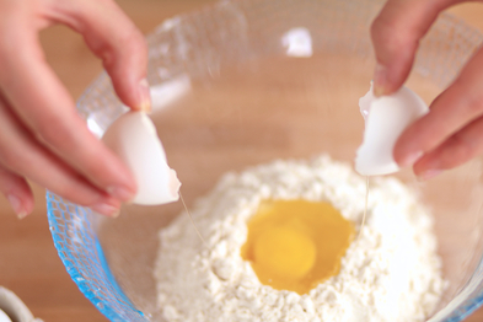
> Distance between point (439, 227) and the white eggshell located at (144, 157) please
204 mm
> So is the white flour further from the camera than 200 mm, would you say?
yep
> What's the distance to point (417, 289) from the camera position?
433 mm
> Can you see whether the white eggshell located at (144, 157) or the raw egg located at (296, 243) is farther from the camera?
the raw egg
